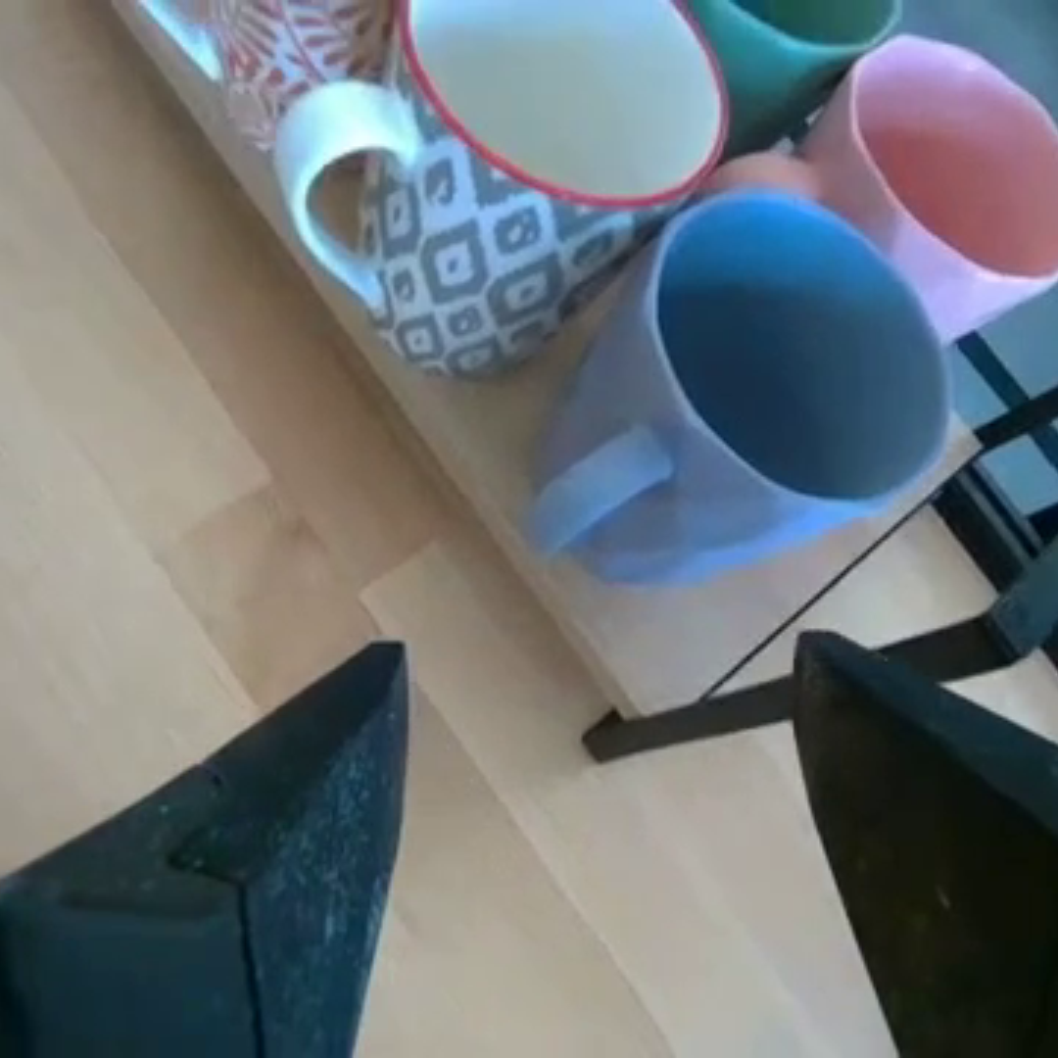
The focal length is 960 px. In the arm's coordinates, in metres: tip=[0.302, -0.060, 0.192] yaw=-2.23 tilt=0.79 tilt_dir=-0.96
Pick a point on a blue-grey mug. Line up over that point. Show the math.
Blue-grey mug: at (750, 424)
Going straight down, the gripper lands at: (357, 839)
Gap right in the image ≈ 0.100 m
Gap up in the image ≈ 0.116 m
Image right, in the arm's axes = (cos(yaw), sin(yaw)) = (cos(-2.23), sin(-2.23)) = (-0.612, -0.790)
Image up, in the arm's axes = (-sin(yaw), cos(yaw)) = (0.790, -0.612)
Move = gap right × image right + gap up × image up = 0.100 × (-0.612, -0.790) + 0.116 × (0.790, -0.612) = (0.030, -0.150) m
Target = tip + move = (0.302, -0.060) + (0.030, -0.150) = (0.332, -0.210) m
Distance to move = √(0.030² + (-0.150)²) = 0.153 m
Lined up before the move (within 0.02 m)? 0.153 ≥ 0.02, so no
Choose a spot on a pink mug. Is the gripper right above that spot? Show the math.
Pink mug: at (938, 163)
Going straight down, the gripper lands at: (357, 839)
Gap right in the image ≈ 0.159 m
Gap up in the image ≈ 0.206 m
Image right, in the arm's axes = (cos(yaw), sin(yaw)) = (cos(-2.23), sin(-2.23)) = (-0.612, -0.790)
Image up, in the arm's axes = (-sin(yaw), cos(yaw)) = (0.790, -0.612)
Move = gap right × image right + gap up × image up = 0.159 × (-0.612, -0.790) + 0.206 × (0.790, -0.612) = (0.065, -0.252) m
Target = tip + move = (0.302, -0.060) + (0.065, -0.252) = (0.367, -0.312) m
Distance to move = √(0.065² + (-0.252)²) = 0.260 m
Lined up (within 0.02 m)? 0.260 ≥ 0.02, so no
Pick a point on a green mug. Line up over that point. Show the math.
Green mug: at (789, 42)
Going straight down, the gripper lands at: (357, 839)
Gap right in the image ≈ 0.091 m
Gap up in the image ≈ 0.211 m
Image right, in the arm's axes = (cos(yaw), sin(yaw)) = (cos(-2.23), sin(-2.23)) = (-0.612, -0.790)
Image up, in the arm's axes = (-sin(yaw), cos(yaw)) = (0.790, -0.612)
Move = gap right × image right + gap up × image up = 0.091 × (-0.612, -0.790) + 0.211 × (0.790, -0.612) = (0.111, -0.201) m
Target = tip + move = (0.302, -0.060) + (0.111, -0.201) = (0.413, -0.261) m
Distance to move = √(0.111² + (-0.201)²) = 0.230 m
Lined up before the move (within 0.02 m)? 0.230 ≥ 0.02, so no
